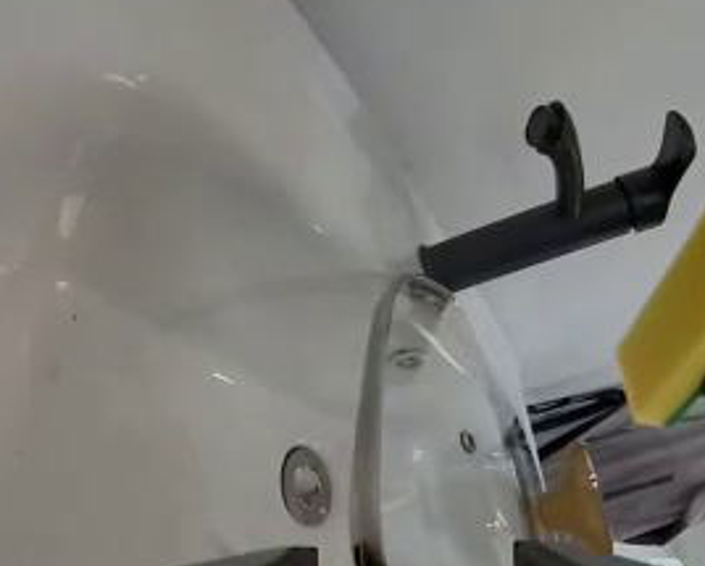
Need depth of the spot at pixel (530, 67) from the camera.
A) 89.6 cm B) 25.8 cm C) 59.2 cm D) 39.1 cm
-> B
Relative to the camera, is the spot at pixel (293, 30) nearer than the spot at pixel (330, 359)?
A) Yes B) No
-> A
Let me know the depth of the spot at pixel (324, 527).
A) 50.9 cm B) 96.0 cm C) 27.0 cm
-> C
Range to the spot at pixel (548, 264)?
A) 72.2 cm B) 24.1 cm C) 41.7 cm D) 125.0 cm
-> C
